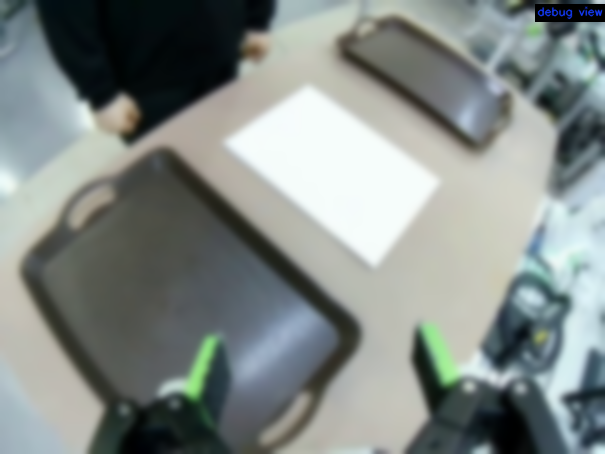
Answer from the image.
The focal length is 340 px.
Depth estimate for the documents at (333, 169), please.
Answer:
53cm
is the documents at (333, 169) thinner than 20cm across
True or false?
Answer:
false
